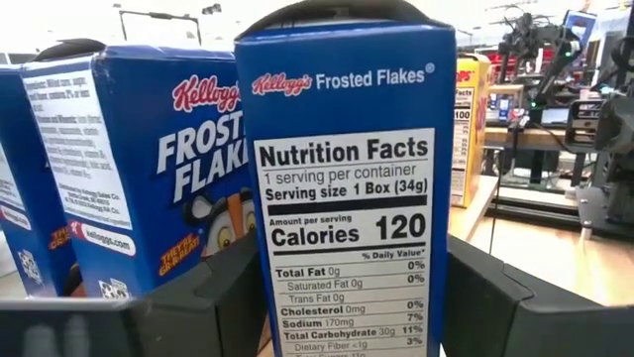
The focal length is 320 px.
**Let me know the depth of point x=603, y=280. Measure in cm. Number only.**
40.5

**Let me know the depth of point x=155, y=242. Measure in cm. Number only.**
8.9

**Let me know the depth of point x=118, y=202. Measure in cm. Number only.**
8.4

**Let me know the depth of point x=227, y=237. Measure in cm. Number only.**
11.3

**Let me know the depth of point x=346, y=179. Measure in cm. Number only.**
6.4

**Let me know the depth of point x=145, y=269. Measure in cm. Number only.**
8.9

